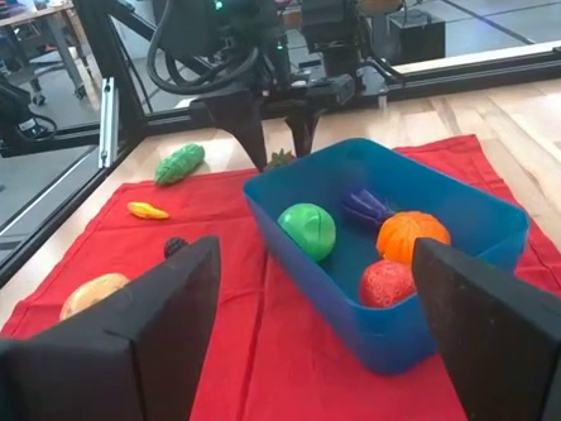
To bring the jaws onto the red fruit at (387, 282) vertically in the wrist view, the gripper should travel 9.0 centimeters down.
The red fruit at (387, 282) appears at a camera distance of 26.0 centimeters.
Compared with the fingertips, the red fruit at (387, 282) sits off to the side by 5.6 centimeters to the right.
